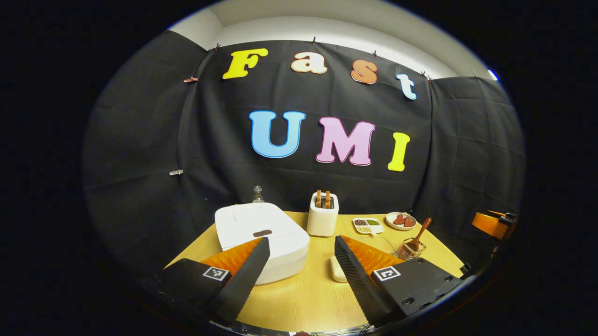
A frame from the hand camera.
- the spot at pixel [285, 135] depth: 80.7 centimetres
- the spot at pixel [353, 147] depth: 79.8 centimetres
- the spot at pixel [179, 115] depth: 66.7 centimetres
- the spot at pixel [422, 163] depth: 76.1 centimetres
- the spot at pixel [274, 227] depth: 39.5 centimetres
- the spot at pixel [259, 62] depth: 72.7 centimetres
